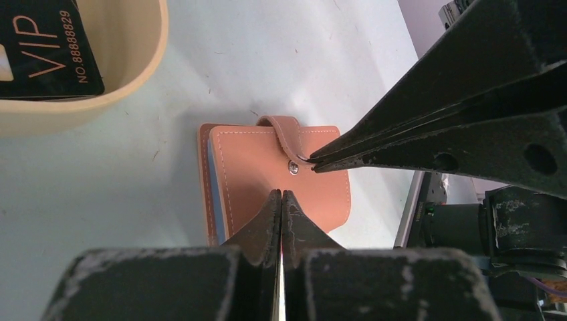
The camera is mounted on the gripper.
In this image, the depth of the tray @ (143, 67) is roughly 0.093 m.
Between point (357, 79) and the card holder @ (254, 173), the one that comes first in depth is the card holder @ (254, 173).
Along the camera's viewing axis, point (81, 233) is 0.109 m out.
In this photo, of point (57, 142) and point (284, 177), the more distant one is point (284, 177).
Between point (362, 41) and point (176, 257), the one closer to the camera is point (176, 257).
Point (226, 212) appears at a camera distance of 0.133 m.
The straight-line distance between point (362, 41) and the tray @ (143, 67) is 0.284 m.
